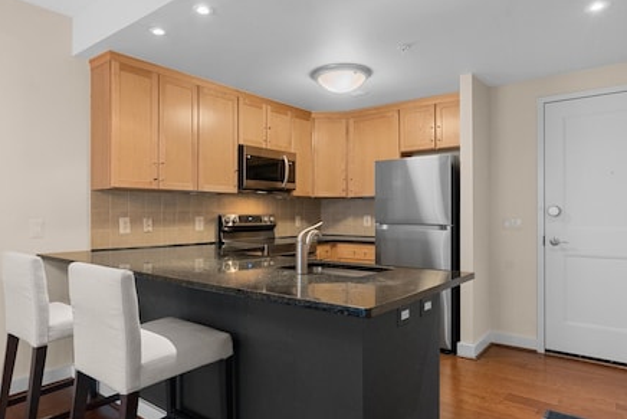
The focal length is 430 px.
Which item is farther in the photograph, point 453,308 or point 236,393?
point 453,308

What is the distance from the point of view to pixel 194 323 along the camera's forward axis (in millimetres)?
2099

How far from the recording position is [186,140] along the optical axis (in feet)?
11.6

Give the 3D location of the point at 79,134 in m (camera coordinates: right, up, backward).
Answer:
(-1.73, 0.55, -3.10)

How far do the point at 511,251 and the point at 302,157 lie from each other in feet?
7.58

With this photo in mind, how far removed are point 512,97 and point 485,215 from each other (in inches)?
42.9

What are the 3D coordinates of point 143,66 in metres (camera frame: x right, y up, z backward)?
(-1.30, 1.08, -3.21)

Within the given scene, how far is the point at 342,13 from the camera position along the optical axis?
2.51 m

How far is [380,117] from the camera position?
15.3ft

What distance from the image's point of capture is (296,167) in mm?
4710

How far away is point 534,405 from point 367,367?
1.79m

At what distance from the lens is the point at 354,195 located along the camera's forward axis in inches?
192

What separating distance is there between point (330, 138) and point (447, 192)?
5.51ft

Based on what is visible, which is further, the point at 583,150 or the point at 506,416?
the point at 583,150

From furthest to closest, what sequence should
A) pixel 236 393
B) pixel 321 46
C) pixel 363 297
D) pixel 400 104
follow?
pixel 400 104, pixel 321 46, pixel 236 393, pixel 363 297

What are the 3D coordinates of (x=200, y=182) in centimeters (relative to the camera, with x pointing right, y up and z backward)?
(-98, 23, -364)

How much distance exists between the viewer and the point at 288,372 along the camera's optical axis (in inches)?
69.6

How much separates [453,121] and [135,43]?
286cm

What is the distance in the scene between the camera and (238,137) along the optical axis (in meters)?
4.02

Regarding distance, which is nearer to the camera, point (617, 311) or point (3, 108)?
point (3, 108)

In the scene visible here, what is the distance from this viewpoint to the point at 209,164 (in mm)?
3714

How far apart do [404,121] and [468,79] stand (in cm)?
91

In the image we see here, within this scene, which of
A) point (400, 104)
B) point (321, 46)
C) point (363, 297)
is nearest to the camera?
point (363, 297)
